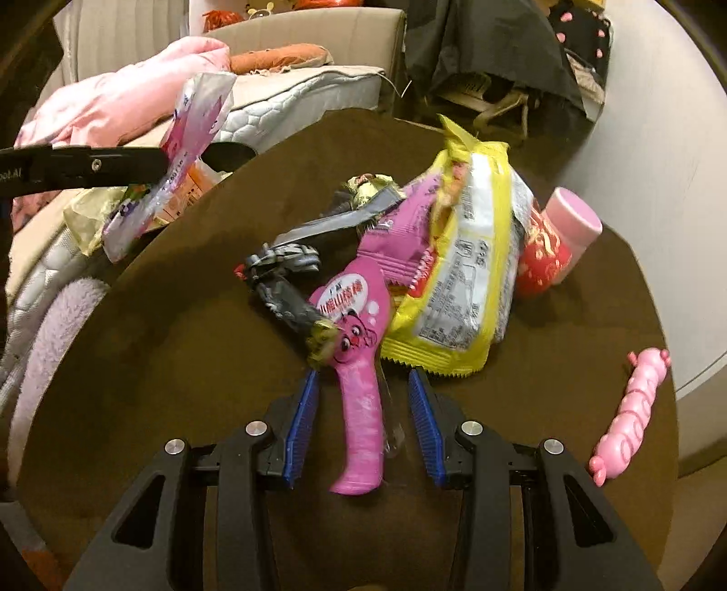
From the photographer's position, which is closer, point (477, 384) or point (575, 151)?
point (477, 384)

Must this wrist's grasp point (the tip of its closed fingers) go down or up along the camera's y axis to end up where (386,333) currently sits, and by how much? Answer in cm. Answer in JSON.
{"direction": "up", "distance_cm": 2.5}

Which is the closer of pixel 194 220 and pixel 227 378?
pixel 227 378

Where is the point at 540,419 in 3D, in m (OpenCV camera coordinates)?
(0.102, 0.066, 0.130)

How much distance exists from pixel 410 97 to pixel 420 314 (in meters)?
1.354

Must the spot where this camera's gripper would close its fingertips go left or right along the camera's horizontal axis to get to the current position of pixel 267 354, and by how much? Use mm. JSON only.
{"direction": "left", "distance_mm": 48}

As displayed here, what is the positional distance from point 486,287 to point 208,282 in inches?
5.97

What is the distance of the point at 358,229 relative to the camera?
14.3 cm

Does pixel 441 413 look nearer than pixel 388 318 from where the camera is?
Yes

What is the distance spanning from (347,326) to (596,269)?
0.979 ft

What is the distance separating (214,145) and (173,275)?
28.0cm

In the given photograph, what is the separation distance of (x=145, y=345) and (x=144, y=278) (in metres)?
0.053

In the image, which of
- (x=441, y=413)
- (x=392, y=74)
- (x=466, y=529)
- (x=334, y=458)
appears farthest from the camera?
(x=392, y=74)

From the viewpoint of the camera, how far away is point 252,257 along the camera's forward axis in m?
0.138

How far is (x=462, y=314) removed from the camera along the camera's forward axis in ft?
0.381

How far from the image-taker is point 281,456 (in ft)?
0.220

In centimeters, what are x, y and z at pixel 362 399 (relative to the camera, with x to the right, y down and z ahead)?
(0.0, 3.6, 10.3)

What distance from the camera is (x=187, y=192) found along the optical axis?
27.1 centimetres

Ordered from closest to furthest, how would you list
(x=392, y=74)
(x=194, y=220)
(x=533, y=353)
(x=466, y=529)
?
(x=466, y=529) < (x=533, y=353) < (x=194, y=220) < (x=392, y=74)

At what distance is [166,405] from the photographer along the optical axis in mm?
106

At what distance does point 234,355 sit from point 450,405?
10.2 centimetres

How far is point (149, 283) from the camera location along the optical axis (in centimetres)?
14.3

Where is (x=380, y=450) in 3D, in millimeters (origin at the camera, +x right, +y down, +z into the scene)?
(6, 54, 94)

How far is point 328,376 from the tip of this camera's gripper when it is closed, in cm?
1.8

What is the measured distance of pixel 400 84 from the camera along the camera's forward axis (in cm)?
98.3

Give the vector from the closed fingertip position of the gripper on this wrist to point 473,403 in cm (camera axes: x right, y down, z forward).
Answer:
(5.6, 1.4, 0.3)

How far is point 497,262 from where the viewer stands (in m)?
0.120
